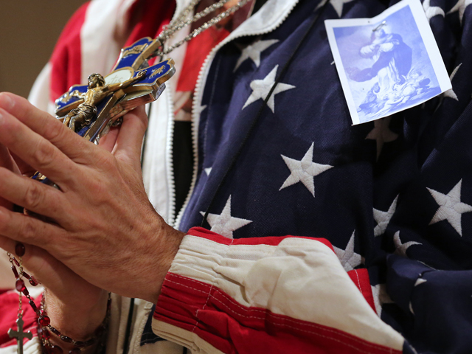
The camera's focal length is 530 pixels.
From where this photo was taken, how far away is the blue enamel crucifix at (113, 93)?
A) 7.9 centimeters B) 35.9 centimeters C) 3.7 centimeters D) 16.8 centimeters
B) 35.9 centimeters
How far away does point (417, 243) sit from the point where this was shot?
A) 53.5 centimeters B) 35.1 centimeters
B) 35.1 centimeters
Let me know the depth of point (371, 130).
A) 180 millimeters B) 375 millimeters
B) 375 millimeters
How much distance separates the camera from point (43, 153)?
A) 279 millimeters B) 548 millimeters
A) 279 millimeters
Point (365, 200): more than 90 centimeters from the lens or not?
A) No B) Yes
A) No
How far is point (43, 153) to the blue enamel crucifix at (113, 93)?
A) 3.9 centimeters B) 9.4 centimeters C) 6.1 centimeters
B) 9.4 centimeters
